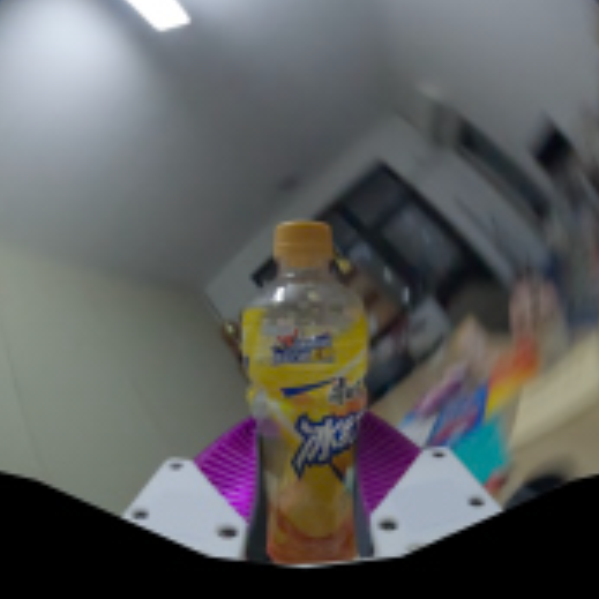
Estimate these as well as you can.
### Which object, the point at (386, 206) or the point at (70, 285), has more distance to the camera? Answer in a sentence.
The more distant is the point at (386, 206).

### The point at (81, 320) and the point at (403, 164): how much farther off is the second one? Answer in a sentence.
The point at (403, 164) is 176 centimetres farther back.

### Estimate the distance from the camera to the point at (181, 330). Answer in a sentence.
Its depth is about 299 centimetres.

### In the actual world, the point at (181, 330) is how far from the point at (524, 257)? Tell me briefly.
roughly 416 centimetres

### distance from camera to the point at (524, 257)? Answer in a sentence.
The depth is 303 centimetres.

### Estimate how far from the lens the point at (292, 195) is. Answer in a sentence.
I'd estimate 374 centimetres.

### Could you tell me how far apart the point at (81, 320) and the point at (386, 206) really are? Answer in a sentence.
It's about 350 centimetres.

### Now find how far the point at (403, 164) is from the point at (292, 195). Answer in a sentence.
That's roughly 154 centimetres.

